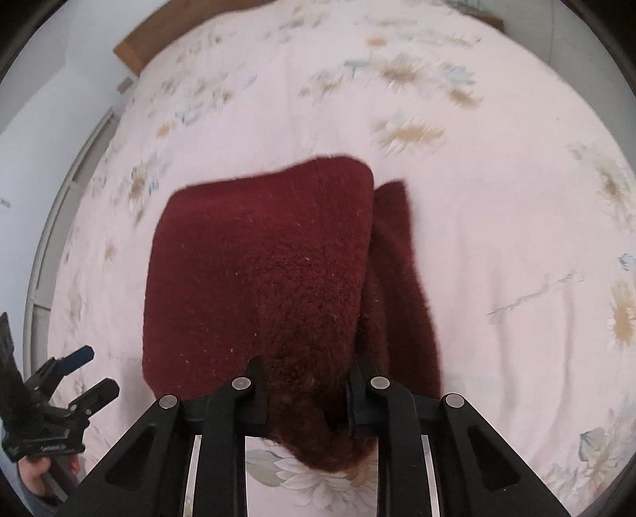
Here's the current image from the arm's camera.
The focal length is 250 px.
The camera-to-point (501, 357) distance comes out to 0.151 meters.
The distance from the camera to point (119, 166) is 0.544 meters.
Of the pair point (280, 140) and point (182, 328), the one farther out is point (280, 140).
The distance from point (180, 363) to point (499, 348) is 0.250 meters.
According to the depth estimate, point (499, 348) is 0.154 meters from the camera.
